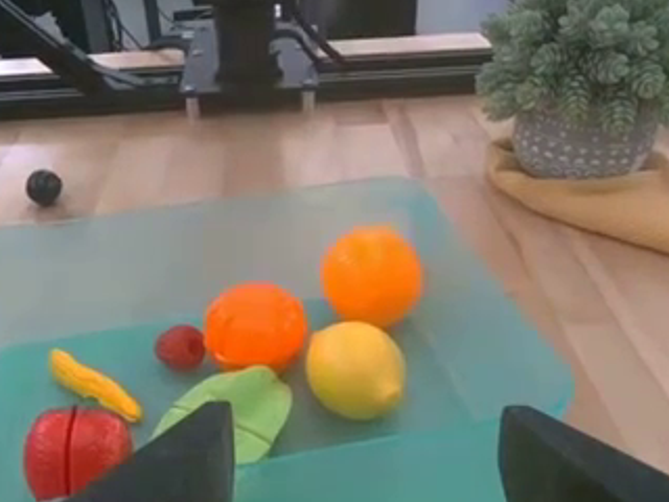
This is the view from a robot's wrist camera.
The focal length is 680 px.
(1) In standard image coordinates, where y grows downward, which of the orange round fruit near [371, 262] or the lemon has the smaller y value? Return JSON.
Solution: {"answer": "the orange round fruit"}
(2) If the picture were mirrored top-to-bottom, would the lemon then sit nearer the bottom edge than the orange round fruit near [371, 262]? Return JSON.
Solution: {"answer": "no"}
